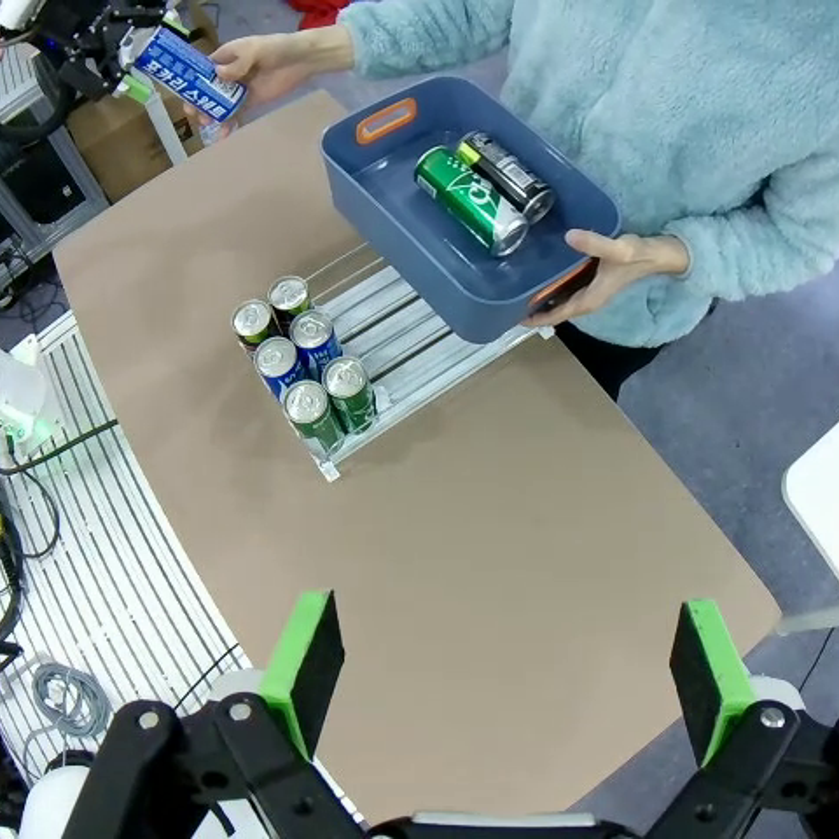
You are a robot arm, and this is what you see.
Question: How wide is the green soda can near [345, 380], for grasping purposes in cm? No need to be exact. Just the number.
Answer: 5

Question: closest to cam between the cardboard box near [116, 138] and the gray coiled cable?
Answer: gray coiled cable

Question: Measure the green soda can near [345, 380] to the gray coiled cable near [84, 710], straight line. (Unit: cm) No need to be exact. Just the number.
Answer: 70

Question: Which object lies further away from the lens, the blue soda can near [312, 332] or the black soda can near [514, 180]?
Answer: blue soda can

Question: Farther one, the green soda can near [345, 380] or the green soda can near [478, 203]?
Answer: green soda can near [345, 380]

